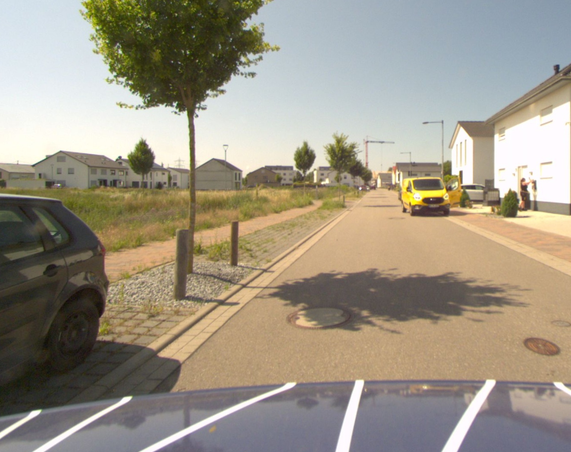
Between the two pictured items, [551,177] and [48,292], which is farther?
[551,177]

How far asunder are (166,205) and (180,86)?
2595cm

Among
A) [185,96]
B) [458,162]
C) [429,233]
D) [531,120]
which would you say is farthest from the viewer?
[458,162]

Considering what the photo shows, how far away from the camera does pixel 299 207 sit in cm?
2748

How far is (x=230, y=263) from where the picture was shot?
8572 mm

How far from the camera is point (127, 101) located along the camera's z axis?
6.29 meters

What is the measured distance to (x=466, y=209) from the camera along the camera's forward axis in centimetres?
2359

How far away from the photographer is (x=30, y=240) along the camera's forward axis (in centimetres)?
350

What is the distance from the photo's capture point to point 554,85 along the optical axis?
45.9 feet

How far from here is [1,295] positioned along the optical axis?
9.92ft

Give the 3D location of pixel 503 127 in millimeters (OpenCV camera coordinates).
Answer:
(14170, -6323, 22452)

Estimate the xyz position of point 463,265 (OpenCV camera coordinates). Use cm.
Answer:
(365, 82, 743)

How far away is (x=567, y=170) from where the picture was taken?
1451 centimetres

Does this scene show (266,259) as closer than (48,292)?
No

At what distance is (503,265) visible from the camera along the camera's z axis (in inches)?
285

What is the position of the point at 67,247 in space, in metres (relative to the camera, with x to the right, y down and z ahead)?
(-1.73, 0.15, 3.65)

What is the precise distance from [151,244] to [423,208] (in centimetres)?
1228

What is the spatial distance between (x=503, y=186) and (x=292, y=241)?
1786 centimetres

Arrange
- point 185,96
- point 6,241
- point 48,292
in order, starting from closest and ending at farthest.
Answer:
point 6,241, point 48,292, point 185,96

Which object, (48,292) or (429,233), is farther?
(429,233)

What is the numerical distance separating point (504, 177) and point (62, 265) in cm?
2527

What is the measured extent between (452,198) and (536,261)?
39.8 ft

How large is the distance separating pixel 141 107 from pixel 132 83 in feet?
1.24
